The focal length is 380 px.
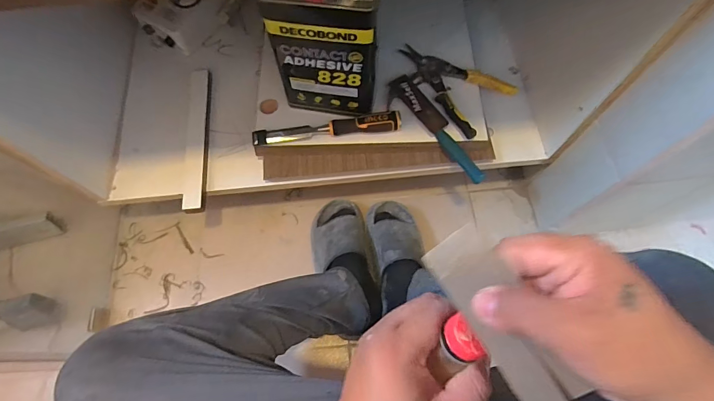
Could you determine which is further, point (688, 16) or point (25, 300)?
point (25, 300)

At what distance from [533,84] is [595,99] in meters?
0.19

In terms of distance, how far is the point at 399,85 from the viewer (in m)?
0.73

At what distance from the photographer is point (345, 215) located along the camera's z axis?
2.610 feet

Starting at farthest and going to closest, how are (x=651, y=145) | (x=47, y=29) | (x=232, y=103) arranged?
(x=232, y=103), (x=47, y=29), (x=651, y=145)

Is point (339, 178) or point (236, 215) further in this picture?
point (236, 215)

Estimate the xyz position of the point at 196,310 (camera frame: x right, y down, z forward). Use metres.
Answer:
(-0.216, 0.148, 0.513)

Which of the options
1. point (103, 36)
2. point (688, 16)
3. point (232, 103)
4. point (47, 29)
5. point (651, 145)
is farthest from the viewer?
point (232, 103)

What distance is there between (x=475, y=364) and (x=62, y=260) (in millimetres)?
930

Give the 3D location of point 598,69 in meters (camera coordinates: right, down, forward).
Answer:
(0.383, -0.208, 0.602)

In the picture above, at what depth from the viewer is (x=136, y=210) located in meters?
0.85

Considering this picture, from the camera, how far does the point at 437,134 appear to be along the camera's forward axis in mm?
707

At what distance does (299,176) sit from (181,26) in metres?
0.42

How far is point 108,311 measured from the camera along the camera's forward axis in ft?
2.56

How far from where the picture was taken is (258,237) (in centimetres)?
84.7

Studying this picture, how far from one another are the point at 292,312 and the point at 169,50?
0.65 m

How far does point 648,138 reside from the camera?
0.52m

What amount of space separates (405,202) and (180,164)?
0.47m

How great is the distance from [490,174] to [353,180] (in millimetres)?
364

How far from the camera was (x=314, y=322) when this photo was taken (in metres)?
0.62

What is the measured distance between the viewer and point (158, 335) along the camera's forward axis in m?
0.45

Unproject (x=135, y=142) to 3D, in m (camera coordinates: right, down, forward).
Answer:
(-0.450, -0.118, 0.775)

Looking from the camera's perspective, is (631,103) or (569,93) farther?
(569,93)
